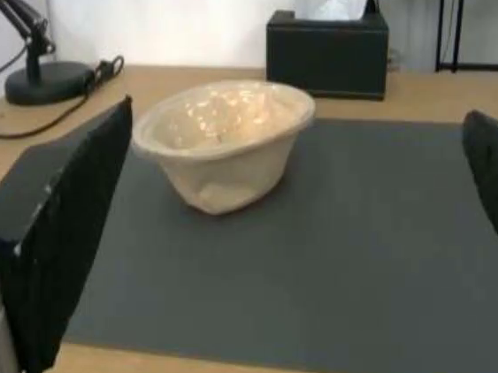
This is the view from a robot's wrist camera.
> Depth of the bowl at (259, 114) from the viewer?
A. 53.4 cm B. 12.2 cm C. 25.6 cm
A. 53.4 cm
> Depth of the tissue box at (333, 59) from the viewer?
A. 71.6 cm B. 35.4 cm
A. 71.6 cm
> Length of the tissue box at (333, 59) (longest side)?
A. 19.8 cm B. 29.7 cm
A. 19.8 cm
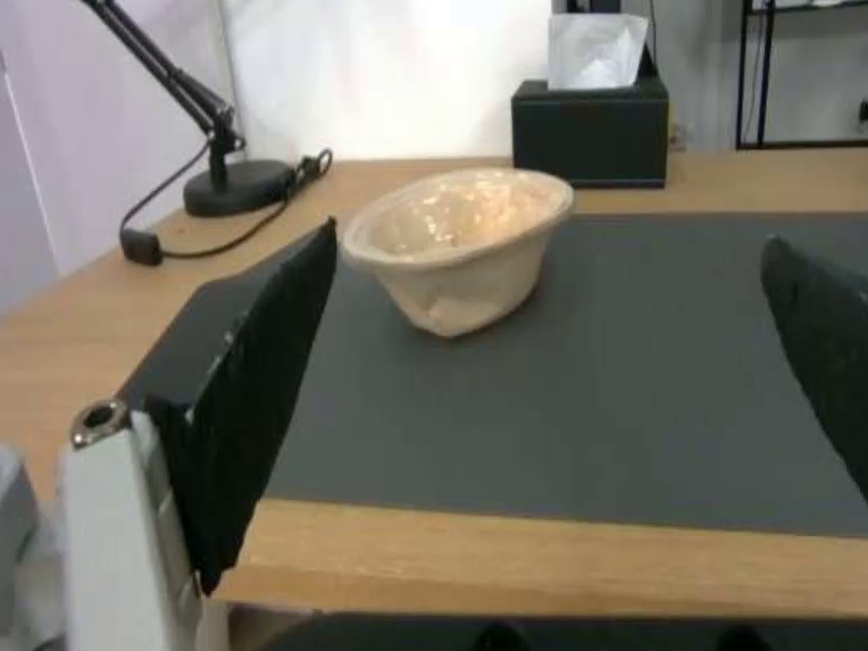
> Depth of the tissue box at (586, 136) from the viewer?
A. 156.4 cm B. 71.9 cm
B. 71.9 cm
> Depth of the bowl at (455, 261) from the viewer?
A. 21.2 cm B. 40.1 cm
B. 40.1 cm
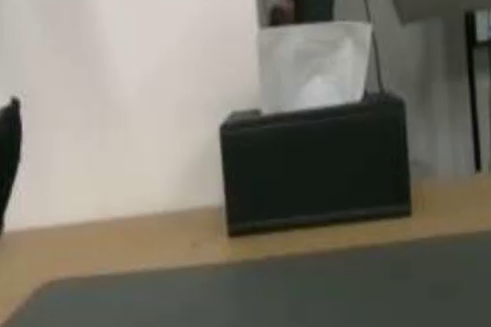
> Depth of the tissue box at (324, 166) from the viewer?
A. 48.6 cm B. 23.2 cm C. 70.2 cm D. 33.6 cm
C. 70.2 cm
